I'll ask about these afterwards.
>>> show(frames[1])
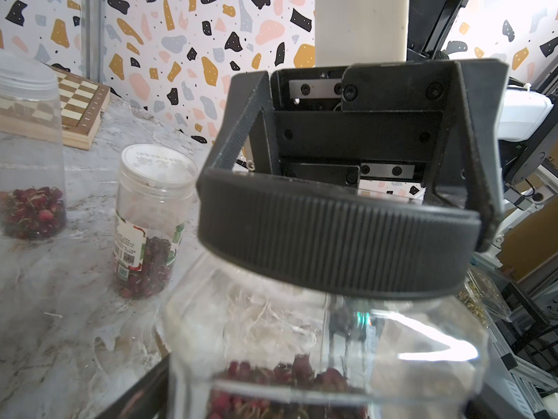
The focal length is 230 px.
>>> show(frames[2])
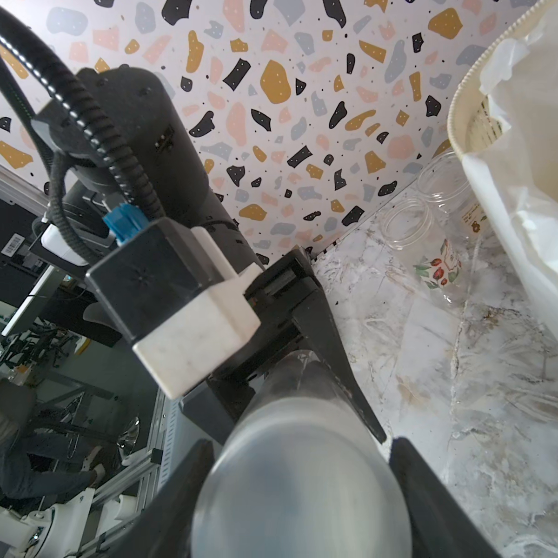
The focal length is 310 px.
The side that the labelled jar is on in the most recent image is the right.
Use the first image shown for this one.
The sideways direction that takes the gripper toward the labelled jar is left.
